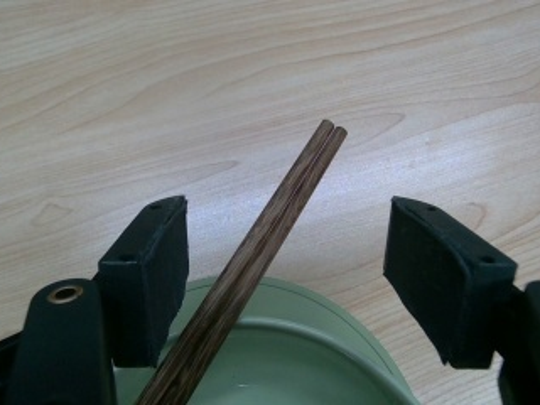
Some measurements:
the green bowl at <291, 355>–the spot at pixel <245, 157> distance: 114 millimetres
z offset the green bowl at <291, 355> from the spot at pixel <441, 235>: 36 millimetres
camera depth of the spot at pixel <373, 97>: 216 millimetres
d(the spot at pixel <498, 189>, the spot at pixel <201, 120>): 165 millimetres
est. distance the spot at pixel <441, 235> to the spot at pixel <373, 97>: 154 millimetres
